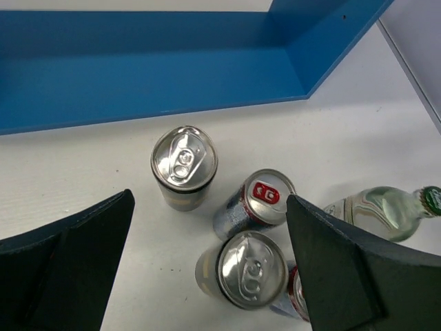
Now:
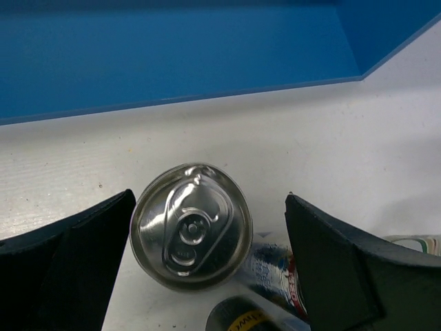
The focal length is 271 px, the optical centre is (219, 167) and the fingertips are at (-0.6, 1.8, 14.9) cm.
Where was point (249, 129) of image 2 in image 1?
[223, 133]
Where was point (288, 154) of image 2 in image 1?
[254, 150]
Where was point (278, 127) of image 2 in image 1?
[245, 131]
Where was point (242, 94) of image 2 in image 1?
[217, 108]
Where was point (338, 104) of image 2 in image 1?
[291, 115]
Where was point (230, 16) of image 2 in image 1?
[209, 56]
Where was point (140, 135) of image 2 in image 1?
[146, 136]
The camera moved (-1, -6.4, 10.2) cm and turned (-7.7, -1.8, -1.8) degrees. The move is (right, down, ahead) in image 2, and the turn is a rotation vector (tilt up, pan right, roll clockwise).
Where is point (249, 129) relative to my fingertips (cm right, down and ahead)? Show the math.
Match in image 1: (223, 133)
Lens distortion: small
With the camera's turn undone = (223, 133) rotated by (7.7, 1.8, 1.8) degrees = (233, 95)
Disparity in y = 95 - 129 = -34 px
Pixels from centre = 95 - 167 = -72 px
Depth = (focal length * move down - pixels from centre * move ahead) / disparity = (271 * (-6.4) - (-72) * 10.2) / (-34) = (-1734.4 - (-734.4)) / (-34) = -1000 / (-34) = 29.4 cm
Right of the camera = (x - centre x) * depth / focal length = (249 - 219) * 29.4 / 271 = 3.3 cm
Down from the camera = (y - centre y) * depth / focal length = (129 - 167) * 29.4 / 271 = -4.1 cm
From the fingertips = (right, down, depth) - fingertips = (3.3, -4.1, 29.4) - (-0.6, 1.8, 14.9) = (3.9, -5.9, 14.5) cm
Would the fingertips close on that exact spot? no
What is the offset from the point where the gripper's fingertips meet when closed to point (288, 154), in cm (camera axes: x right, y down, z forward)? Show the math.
Match in image 1: (254, 150)
Lens distortion: small
With the camera's turn undone = (254, 150) rotated by (7.7, 1.8, 1.8) degrees = (265, 114)
Disparity in y = 114 - 154 = -40 px
Pixels from centre = 114 - 167 = -53 px
Depth = (focal length * move down - pixels from centre * move ahead) / disparity = (271 * (-6.4) - (-53) * 10.2) / (-40) = (-1734.4 - (-540.6)) / (-40) = -1193.8 / (-40) = 29.8 cm
Right of the camera = (x - centre x) * depth / focal length = (288 - 219) * 29.8 / 271 = 7.6 cm
Down from the camera = (y - centre y) * depth / focal length = (154 - 167) * 29.8 / 271 = -1.4 cm
From the fingertips = (right, down, depth) - fingertips = (7.6, -1.4, 29.8) - (-0.6, 1.8, 14.9) = (8.2, -3.2, 14.9) cm
Would the fingertips close on that exact spot? no
